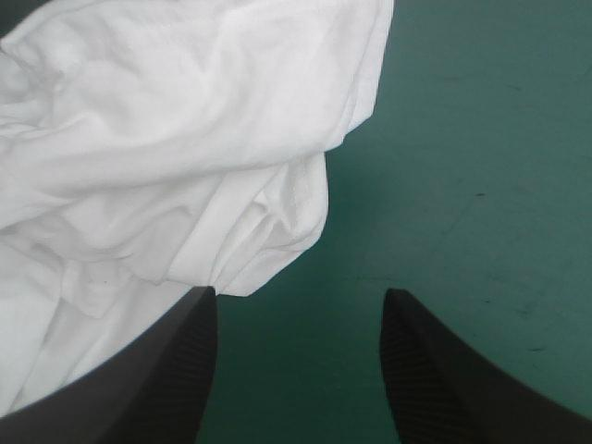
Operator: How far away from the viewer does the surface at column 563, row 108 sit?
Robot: 22.7 cm
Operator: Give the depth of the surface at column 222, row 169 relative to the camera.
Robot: 18.6 cm
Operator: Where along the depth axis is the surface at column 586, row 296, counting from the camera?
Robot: 24.2 cm
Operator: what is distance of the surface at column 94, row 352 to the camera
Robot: 24.5 cm
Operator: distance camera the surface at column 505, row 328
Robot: 24.6 cm
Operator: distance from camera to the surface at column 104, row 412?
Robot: 6.6 cm
